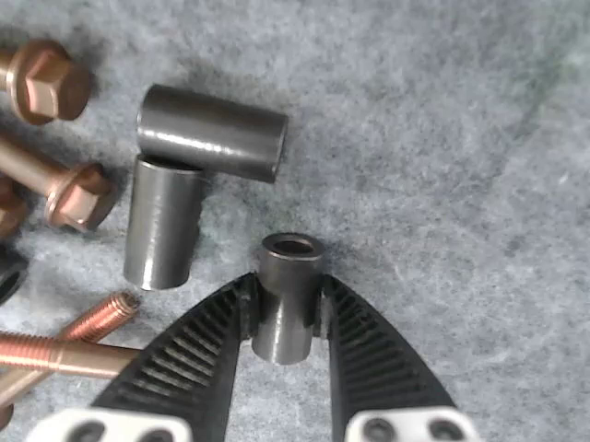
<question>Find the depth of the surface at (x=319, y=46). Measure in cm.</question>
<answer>~10.5 centimeters</answer>
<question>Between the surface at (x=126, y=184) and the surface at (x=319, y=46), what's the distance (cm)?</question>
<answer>~6.7 centimeters</answer>
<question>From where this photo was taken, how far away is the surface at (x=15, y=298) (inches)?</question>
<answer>~5.6 inches</answer>
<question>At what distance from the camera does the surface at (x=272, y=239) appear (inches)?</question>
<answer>~4.8 inches</answer>
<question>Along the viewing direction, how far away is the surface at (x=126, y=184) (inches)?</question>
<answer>~4.9 inches</answer>
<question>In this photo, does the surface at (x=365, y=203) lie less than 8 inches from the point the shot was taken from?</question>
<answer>Yes</answer>
